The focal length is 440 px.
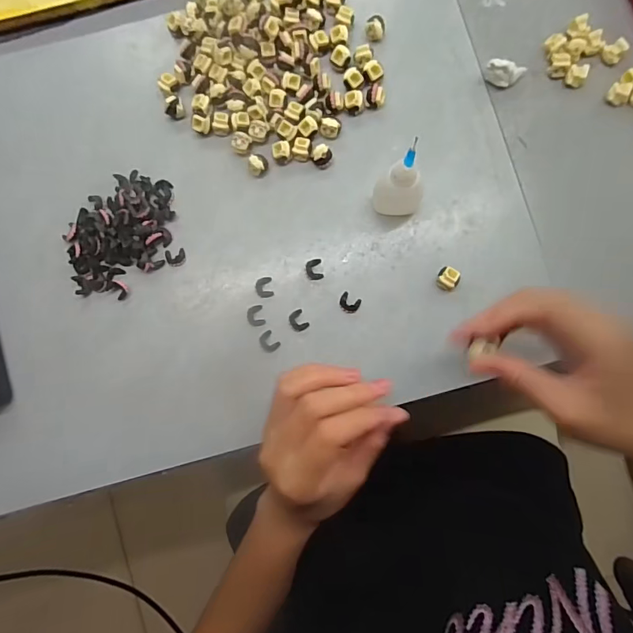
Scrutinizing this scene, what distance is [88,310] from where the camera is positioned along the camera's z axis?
0.36m

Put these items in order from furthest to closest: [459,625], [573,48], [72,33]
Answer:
[72,33] > [573,48] > [459,625]

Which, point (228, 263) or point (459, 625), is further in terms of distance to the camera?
point (228, 263)

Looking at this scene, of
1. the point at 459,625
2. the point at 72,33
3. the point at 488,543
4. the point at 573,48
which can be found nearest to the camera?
the point at 459,625

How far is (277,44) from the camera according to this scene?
13.97 inches

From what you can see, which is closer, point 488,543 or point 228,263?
point 228,263

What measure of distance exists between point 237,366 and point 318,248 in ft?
0.37

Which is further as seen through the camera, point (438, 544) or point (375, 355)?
point (438, 544)

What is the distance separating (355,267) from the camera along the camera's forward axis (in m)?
0.35

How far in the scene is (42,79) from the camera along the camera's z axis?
37.7 centimetres

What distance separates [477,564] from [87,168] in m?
0.59

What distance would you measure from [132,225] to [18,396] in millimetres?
167

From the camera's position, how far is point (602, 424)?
9.73 inches

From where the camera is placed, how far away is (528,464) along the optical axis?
500 millimetres

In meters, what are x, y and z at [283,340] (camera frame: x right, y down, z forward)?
(-0.026, 0.019, 0.348)

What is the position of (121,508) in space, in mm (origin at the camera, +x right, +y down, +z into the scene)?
(-500, 491, 1127)

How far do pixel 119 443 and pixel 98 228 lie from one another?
0.569 ft

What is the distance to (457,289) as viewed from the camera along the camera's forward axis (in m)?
0.34

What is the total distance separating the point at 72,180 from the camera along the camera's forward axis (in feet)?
1.20

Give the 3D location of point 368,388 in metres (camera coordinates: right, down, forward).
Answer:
(0.031, 0.042, 0.260)

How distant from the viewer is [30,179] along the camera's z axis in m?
0.37

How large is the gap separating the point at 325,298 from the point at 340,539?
42.1cm

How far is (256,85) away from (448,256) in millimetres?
207
